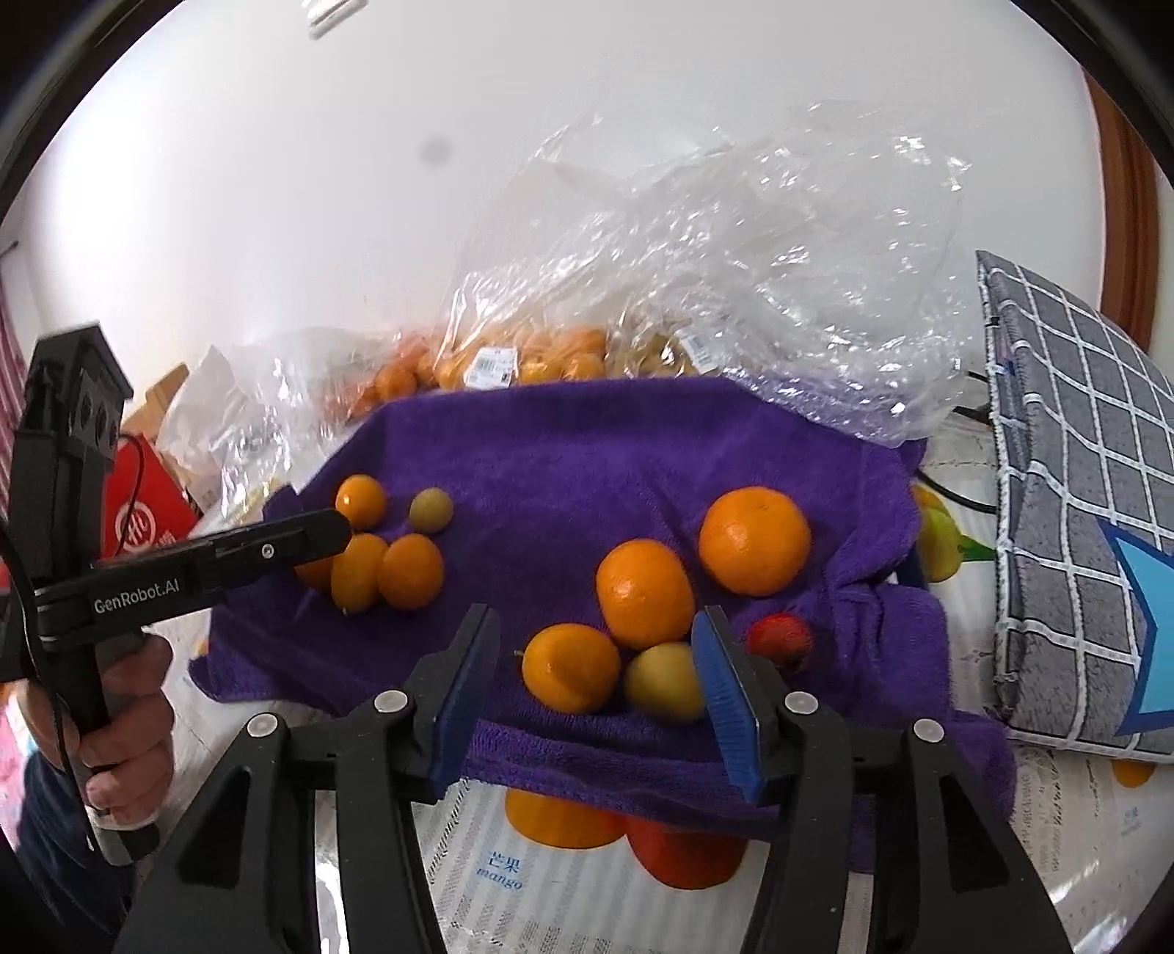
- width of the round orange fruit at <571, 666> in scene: 0.033 m
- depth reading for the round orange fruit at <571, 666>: 0.140 m
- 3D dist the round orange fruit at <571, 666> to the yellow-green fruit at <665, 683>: 0.031 m
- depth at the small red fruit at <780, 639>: 0.135 m
